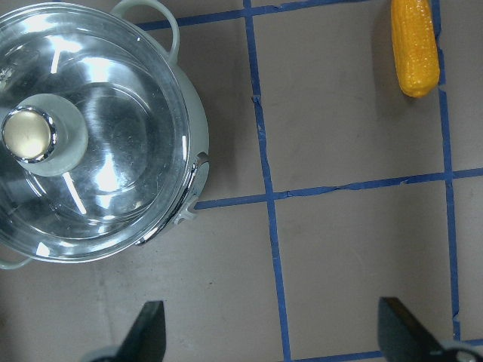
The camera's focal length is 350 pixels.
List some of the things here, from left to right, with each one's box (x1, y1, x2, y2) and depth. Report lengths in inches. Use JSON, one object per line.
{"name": "silver pot with glass lid", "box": [0, 0, 208, 268], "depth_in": 14.7}
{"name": "yellow corn cob", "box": [391, 0, 440, 97], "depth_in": 16.0}

